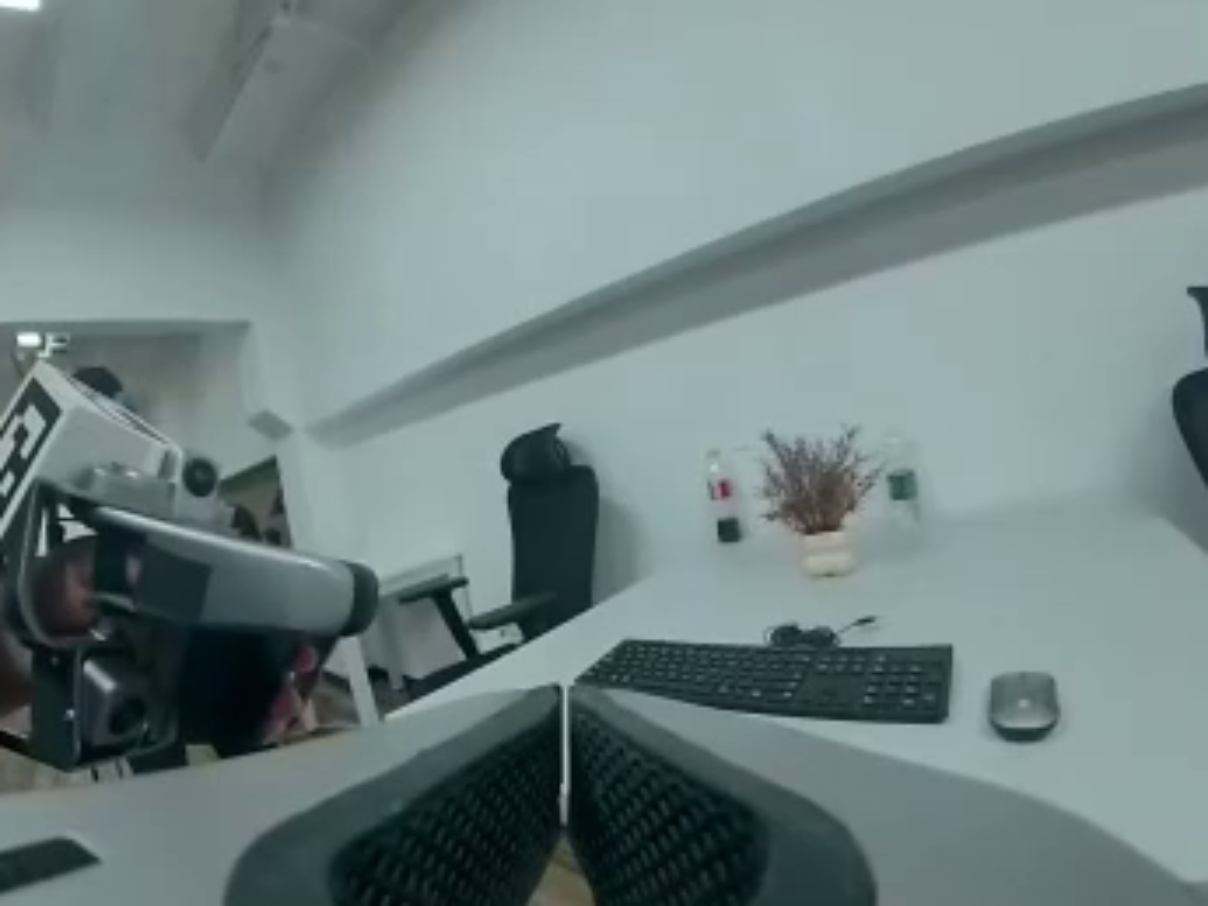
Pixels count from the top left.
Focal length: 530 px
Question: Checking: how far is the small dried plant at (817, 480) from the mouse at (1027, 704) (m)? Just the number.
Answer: 0.541

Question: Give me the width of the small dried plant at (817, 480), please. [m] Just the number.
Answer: 0.205

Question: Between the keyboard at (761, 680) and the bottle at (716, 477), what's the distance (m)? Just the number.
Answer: 0.826

